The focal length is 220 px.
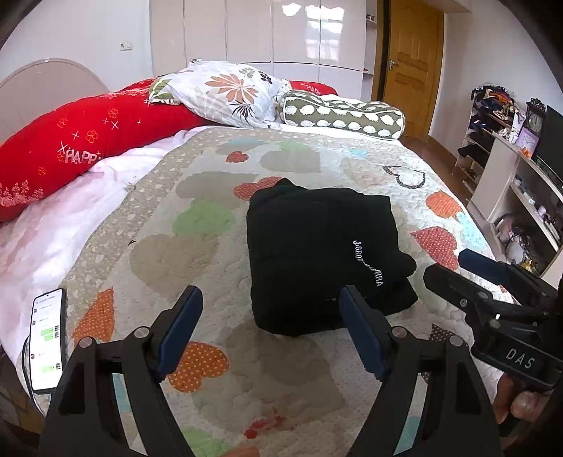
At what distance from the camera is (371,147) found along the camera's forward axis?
0.520m

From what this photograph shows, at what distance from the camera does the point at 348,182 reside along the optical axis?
0.380 meters

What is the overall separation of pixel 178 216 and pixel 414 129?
315.3 cm

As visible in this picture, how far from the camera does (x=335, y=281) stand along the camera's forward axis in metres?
0.169

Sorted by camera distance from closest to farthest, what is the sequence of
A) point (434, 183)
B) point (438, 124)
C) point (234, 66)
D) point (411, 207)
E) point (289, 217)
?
point (289, 217) < point (411, 207) < point (434, 183) < point (234, 66) < point (438, 124)

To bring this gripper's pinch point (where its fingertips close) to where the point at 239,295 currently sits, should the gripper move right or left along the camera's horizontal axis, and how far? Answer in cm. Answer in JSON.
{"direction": "left", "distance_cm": 3.2}

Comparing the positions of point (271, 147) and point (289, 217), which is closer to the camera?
point (289, 217)

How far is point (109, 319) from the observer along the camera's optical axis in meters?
0.183

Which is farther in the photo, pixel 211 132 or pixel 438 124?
pixel 438 124

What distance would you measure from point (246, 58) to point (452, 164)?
2.452m

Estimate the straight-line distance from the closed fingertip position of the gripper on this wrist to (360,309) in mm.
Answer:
59

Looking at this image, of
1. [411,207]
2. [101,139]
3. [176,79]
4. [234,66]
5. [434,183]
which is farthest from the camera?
[234,66]

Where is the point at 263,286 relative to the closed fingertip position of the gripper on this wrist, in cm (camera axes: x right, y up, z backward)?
(-0.5, -0.9, -3.6)

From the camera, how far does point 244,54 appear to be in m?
1.514

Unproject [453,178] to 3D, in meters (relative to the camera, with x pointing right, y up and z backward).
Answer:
(1.825, 0.518, -1.558)

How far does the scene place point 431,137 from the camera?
7.273 ft

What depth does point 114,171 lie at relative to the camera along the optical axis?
18.25 inches

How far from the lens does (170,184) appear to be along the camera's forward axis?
0.378 meters

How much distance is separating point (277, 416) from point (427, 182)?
492mm

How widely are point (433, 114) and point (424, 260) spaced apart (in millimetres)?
3169

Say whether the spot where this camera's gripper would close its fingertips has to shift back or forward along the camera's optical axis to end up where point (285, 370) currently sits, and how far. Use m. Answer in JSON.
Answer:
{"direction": "forward", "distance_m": 0.031}

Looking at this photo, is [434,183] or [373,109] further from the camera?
[373,109]

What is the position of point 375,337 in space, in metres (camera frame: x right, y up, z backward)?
(0.041, -0.042, -0.069)

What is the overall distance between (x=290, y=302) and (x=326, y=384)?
0.087 m

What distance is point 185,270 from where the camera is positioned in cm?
24.1

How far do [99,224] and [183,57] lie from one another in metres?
2.199

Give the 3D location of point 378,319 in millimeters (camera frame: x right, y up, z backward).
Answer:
(46, -38, -79)
